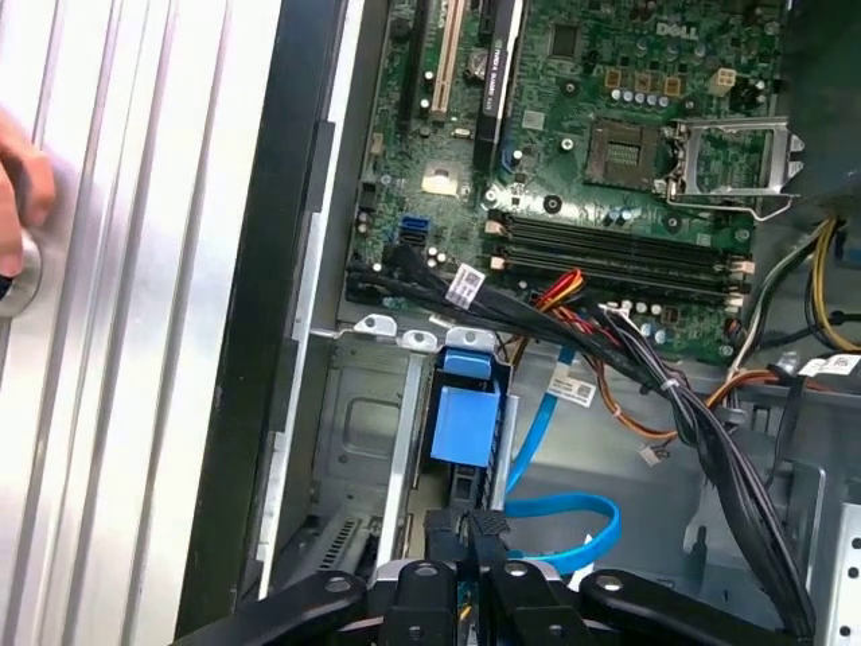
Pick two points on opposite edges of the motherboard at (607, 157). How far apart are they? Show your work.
Real size ≈ 24.6 cm
Edge pixels: (374, 117), (781, 188)
Apparent size = √((781 - 374)² + (188 - 117)²) = 413 px
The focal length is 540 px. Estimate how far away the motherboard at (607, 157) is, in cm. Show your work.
Depth = focal length × real size / apparent size = 540 × 24.6 / 413 = 32.2 cm
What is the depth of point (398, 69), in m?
0.34
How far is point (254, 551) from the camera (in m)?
0.18
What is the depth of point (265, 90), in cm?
17.8
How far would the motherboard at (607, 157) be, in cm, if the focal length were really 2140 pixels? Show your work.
Depth = focal length × real size / apparent size = 2140 × 24.6 / 413 = 127.5 cm
